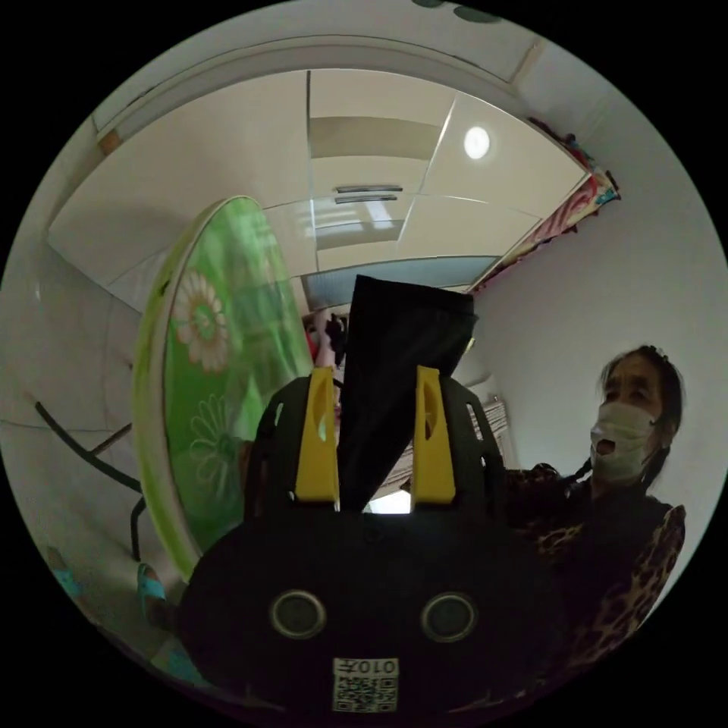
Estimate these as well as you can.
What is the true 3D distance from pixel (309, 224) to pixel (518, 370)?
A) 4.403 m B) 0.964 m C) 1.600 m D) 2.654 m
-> D
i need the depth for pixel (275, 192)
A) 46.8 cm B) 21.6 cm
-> A
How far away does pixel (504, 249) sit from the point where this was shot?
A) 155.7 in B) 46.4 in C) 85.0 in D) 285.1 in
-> B
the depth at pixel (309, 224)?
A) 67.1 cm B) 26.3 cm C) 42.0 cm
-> A
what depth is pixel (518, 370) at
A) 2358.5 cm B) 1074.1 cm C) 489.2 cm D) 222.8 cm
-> D
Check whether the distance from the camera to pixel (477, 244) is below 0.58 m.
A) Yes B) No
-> B
